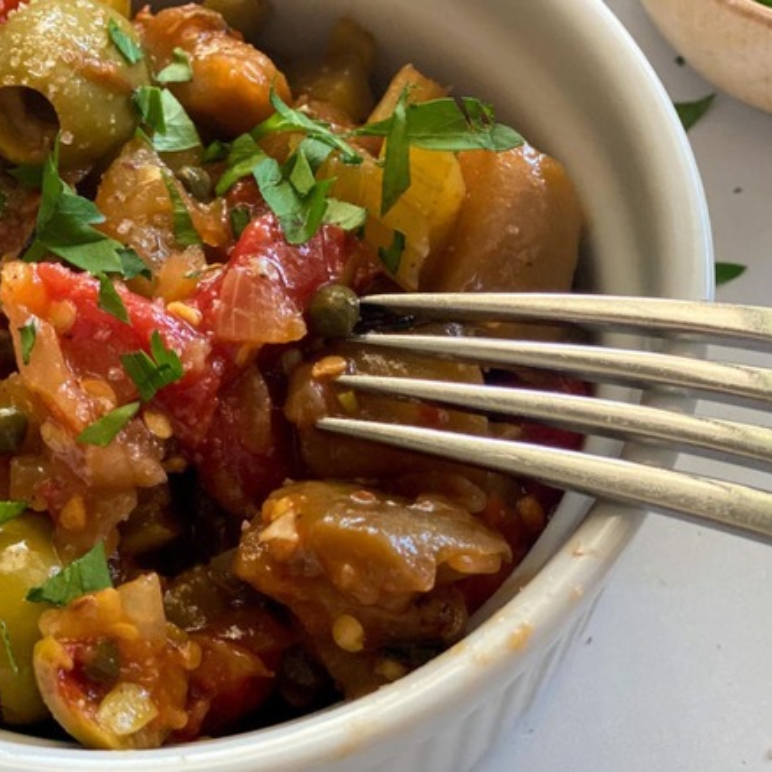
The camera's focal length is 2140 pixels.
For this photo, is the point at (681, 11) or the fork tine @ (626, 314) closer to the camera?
fork tine @ (626, 314)

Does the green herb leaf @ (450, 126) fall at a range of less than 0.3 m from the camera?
yes

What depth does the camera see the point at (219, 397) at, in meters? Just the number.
0.226

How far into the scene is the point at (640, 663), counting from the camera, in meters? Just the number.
0.250

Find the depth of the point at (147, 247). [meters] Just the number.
0.232

